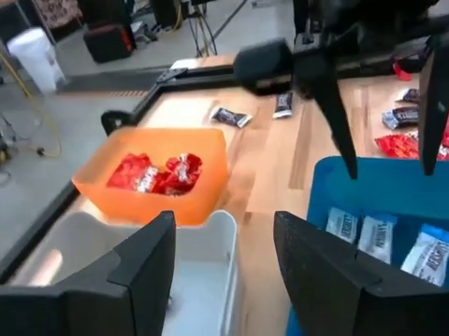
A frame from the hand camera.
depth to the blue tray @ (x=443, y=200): 28.1cm.
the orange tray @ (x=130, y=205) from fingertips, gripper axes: Left by 9.3cm, down by 10.9cm, forward by 23.3cm.
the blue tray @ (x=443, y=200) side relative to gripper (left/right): Right.
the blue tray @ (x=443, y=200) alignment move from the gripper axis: Right by 22.0cm, down by 6.7cm.
